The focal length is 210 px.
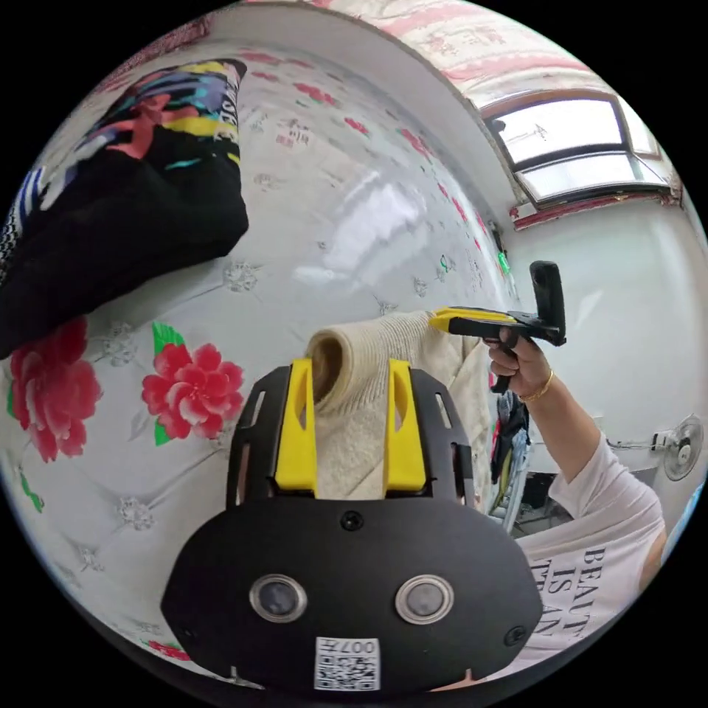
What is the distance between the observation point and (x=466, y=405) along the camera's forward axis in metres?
0.37

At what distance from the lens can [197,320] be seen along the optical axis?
14.0 cm

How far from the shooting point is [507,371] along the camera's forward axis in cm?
25.0

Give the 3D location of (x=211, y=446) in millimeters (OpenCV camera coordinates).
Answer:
(-118, 71, 135)

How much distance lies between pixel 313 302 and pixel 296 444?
0.566 ft

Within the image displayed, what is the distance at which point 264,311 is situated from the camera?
0.18 m

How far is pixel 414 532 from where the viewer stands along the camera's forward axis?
4.2 cm

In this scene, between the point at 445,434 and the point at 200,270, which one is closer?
the point at 445,434

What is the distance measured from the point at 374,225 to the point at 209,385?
1.070 ft

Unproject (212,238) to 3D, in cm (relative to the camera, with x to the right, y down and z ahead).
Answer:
(-10.9, -9.2, 12.0)

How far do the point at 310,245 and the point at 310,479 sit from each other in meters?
0.24

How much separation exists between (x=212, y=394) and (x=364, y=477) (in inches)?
7.58

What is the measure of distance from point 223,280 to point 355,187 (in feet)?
0.95

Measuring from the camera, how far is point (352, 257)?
261mm

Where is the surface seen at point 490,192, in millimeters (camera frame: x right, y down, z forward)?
(1060, -1312, 1110)

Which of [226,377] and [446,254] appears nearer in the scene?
[226,377]

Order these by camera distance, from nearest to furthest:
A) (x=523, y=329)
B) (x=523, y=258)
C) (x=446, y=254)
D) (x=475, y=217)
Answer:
(x=523, y=329) → (x=446, y=254) → (x=475, y=217) → (x=523, y=258)

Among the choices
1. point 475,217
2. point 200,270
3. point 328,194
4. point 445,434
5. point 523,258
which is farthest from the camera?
point 523,258

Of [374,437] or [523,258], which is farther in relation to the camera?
[523,258]

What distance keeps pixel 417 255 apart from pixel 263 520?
1.463 feet

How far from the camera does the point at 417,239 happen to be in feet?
1.28

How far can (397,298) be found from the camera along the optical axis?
0.31m

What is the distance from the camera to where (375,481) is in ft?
0.78
